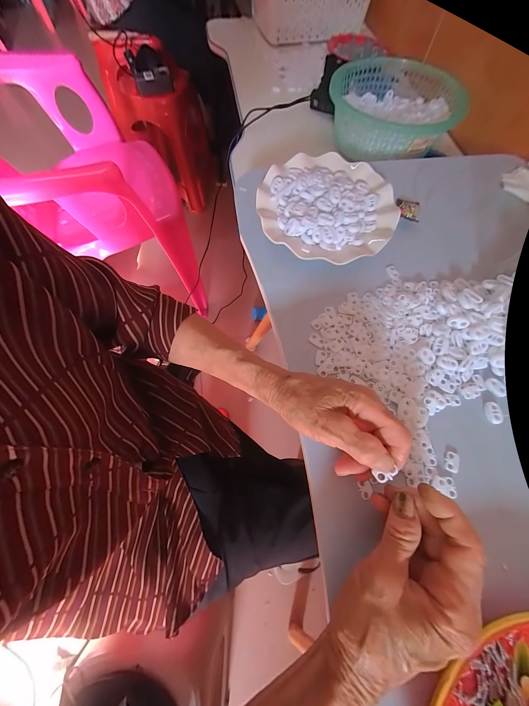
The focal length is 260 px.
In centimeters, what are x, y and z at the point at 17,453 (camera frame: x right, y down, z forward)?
(-15.9, 6.5, 16.8)

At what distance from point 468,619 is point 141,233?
0.875 meters

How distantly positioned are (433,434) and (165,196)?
107.5 centimetres

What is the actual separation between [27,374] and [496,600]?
406 mm

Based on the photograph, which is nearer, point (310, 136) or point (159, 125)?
point (310, 136)

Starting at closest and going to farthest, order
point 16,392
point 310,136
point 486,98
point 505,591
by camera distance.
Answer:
point 16,392, point 505,591, point 486,98, point 310,136

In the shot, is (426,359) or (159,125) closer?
(426,359)

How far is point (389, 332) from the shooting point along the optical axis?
0.293 metres

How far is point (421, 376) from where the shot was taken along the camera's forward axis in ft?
0.915

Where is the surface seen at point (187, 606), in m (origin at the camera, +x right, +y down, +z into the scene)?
(-0.090, 0.296, 0.304)

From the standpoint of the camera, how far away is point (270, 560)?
1.184 ft

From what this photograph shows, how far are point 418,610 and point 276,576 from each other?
79.1cm

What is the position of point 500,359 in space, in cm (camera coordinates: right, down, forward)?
(25.4, 0.7, 27.9)

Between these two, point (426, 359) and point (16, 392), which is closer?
point (16, 392)

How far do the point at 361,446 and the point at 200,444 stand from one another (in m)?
0.231

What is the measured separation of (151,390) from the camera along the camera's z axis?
0.360 meters

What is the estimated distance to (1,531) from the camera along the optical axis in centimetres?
16.9

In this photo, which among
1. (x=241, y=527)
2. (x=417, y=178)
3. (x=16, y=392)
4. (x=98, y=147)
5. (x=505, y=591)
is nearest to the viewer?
(x=16, y=392)

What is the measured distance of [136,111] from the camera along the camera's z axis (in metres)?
1.073

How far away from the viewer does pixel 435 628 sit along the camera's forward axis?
152 mm

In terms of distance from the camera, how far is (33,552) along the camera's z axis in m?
0.190

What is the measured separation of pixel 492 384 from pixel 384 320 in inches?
5.09

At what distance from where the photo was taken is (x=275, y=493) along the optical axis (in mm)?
376
